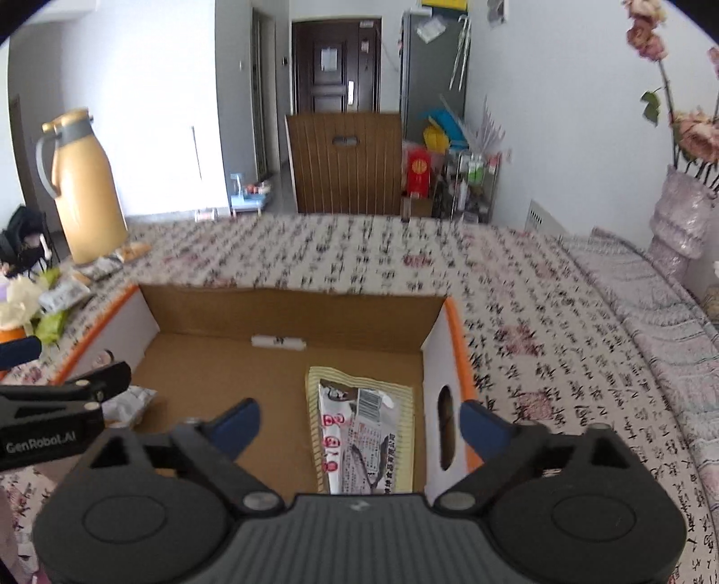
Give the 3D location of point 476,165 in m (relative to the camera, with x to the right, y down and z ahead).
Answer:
(0.642, -0.878, 1.626)

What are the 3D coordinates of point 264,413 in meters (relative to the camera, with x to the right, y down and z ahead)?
(-0.083, 0.076, 0.273)

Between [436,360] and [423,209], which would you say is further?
[423,209]

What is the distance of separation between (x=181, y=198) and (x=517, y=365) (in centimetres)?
301.4

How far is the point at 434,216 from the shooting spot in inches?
77.11

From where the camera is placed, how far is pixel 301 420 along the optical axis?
0.268 metres

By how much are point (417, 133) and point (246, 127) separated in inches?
62.71

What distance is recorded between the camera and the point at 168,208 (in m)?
2.543

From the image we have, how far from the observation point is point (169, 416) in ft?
0.853

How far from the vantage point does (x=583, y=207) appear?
92.3cm

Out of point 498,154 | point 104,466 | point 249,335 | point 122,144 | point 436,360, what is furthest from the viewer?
point 122,144

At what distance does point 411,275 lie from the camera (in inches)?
17.61

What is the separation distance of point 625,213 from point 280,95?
3.980 m

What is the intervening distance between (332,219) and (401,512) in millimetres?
592

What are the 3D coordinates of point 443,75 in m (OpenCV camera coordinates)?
(0.697, -2.087, 2.169)

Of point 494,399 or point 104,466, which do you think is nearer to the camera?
point 104,466

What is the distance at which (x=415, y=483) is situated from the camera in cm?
22.3

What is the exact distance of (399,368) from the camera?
1.022 feet

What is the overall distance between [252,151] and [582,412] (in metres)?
3.463

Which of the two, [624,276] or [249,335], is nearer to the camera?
[249,335]

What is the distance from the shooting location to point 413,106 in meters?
2.383

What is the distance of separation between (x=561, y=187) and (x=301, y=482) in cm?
134.0

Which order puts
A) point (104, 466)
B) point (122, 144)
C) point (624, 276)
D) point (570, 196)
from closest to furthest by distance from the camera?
point (104, 466), point (624, 276), point (570, 196), point (122, 144)
